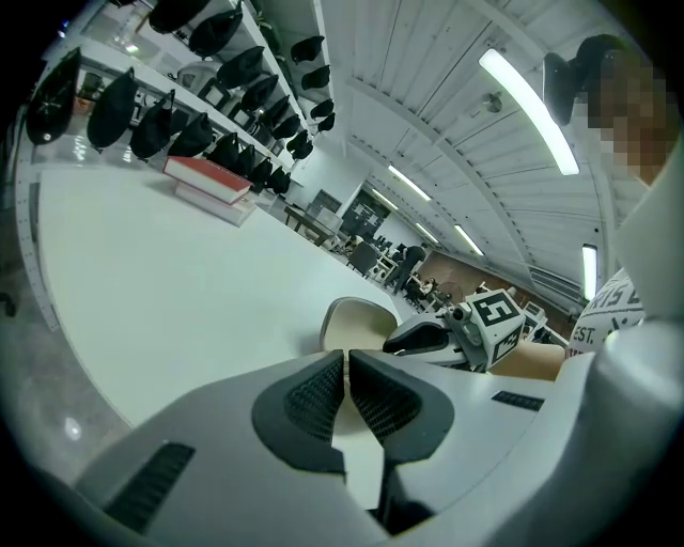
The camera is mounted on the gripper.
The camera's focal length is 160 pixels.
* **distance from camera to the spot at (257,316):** 17.3 centimetres
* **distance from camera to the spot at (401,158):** 321.3 centimetres
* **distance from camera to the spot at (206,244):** 20.5 centimetres
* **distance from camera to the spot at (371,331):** 25.2 centimetres
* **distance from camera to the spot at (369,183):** 430.5 centimetres
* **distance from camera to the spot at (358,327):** 23.6 centimetres
